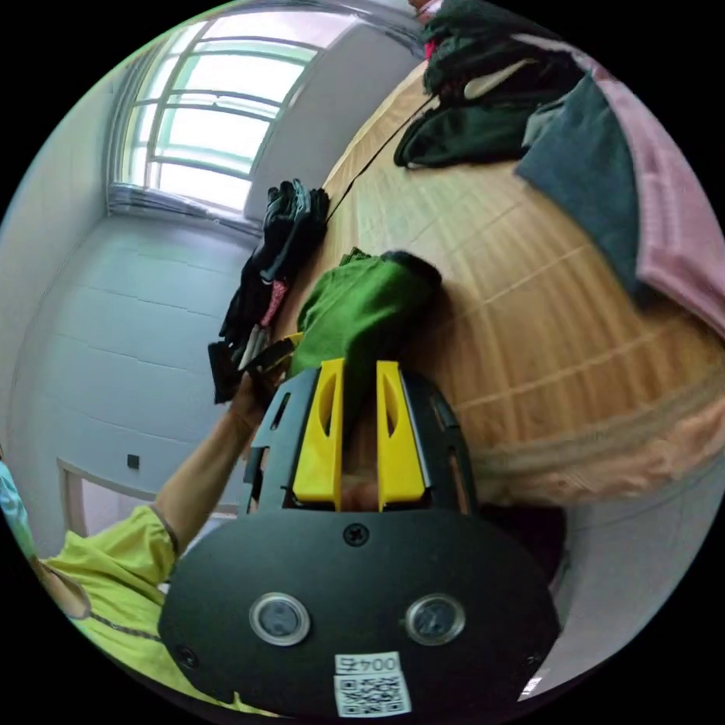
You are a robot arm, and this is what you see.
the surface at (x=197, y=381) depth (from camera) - 1.525 metres.
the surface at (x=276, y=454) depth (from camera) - 0.069 metres.
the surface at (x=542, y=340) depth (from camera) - 0.103 metres.
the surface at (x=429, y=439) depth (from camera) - 0.074 metres.
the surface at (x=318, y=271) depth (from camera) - 0.583 metres.
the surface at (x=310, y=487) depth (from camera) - 0.060 metres.
